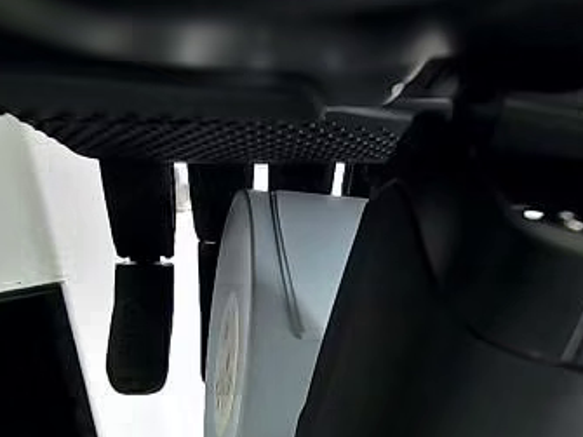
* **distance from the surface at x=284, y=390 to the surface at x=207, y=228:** 5.9 cm
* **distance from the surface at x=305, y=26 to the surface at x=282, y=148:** 4.6 cm
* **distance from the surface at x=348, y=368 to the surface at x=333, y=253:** 4.8 cm
